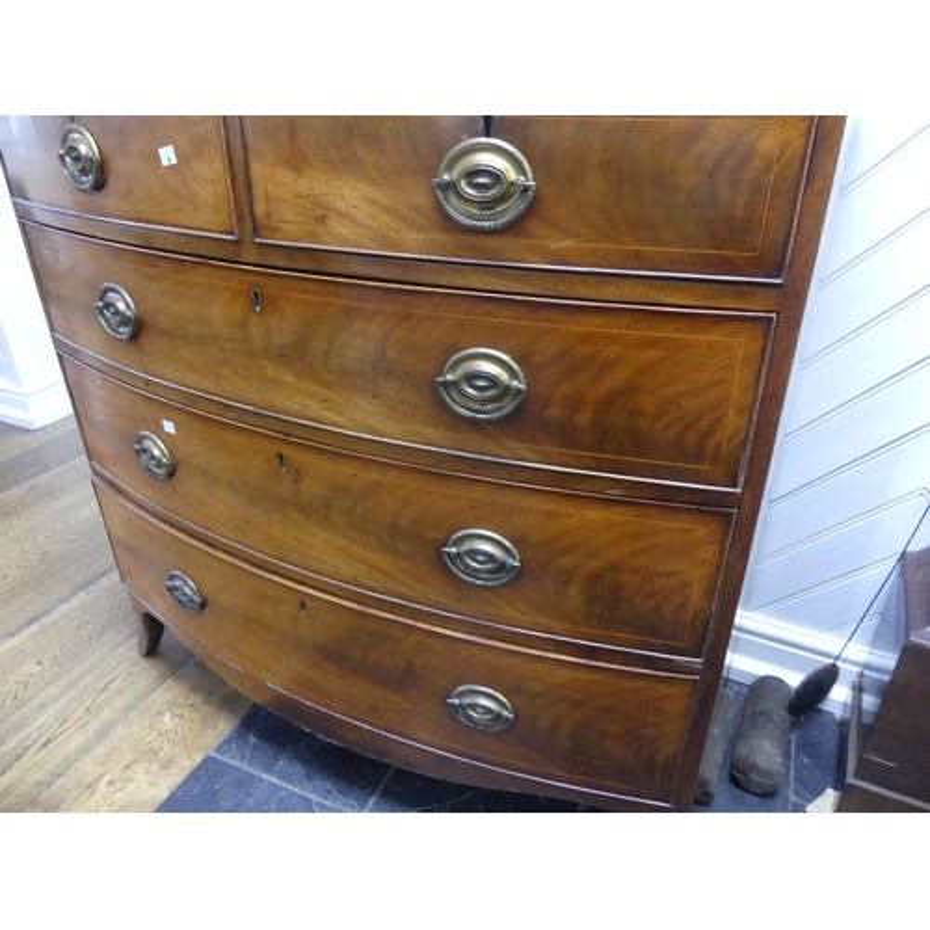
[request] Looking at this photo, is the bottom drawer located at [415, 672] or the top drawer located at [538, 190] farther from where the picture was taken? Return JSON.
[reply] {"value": "bottom drawer"}
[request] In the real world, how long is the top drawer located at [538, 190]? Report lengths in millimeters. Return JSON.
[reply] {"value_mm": 515}
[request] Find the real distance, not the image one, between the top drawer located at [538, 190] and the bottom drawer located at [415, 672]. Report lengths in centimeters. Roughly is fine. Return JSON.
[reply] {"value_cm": 63}
